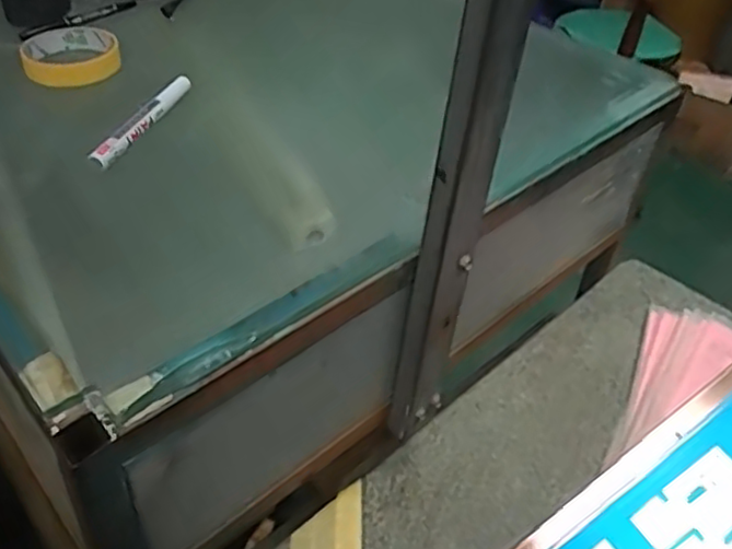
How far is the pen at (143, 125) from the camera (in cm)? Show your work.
Edge pixels: (95, 163), (189, 79)
Real size parallel to the image plane ≈ 10.6 cm
Apparent size = √((189 − 95)² + (163 − 79)²) = 126 px
Focal length ≈ 700 px
Distance from the camera = focal length × real size / apparent size = 700 × 10.6 / 126 = 58.9 cm
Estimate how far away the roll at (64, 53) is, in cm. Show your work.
Edge pixels: (20, 63), (121, 53)
Real size parallel to the image plane ≈ 9.8 cm
Apparent size = √((121 − 20)² + (63 − 53)²) = 101 px
Distance from the camera = focal length × real size / apparent size = 700 × 9.8 / 101 = 67.9 cm
